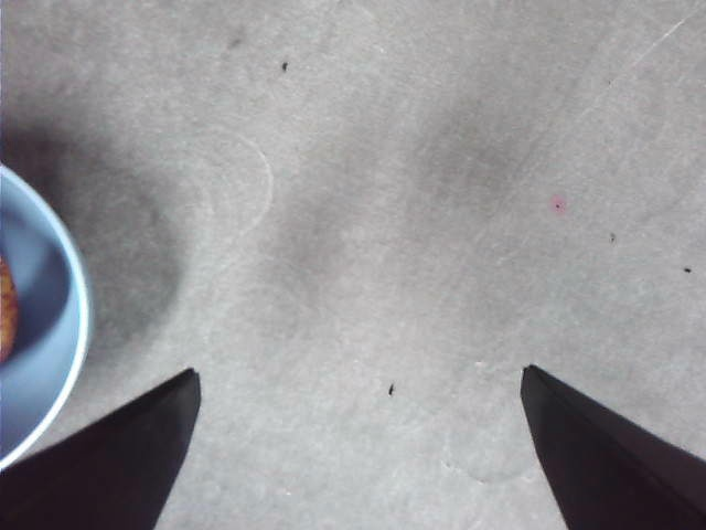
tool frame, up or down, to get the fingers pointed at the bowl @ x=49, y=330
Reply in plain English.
It's down in the gripper's frame.

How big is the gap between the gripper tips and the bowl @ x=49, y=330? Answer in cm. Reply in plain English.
Looks like 15.5 cm.

